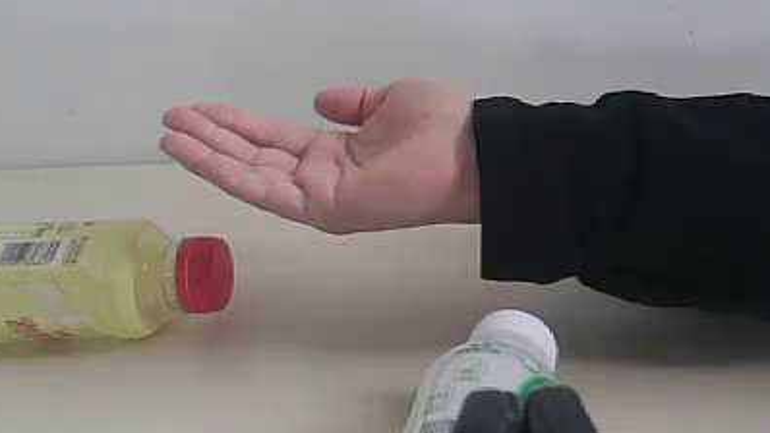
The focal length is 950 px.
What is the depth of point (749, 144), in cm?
40.5
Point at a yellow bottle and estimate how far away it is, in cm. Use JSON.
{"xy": [45, 279], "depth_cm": 47.8}
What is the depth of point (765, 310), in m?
0.43
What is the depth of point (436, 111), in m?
0.42
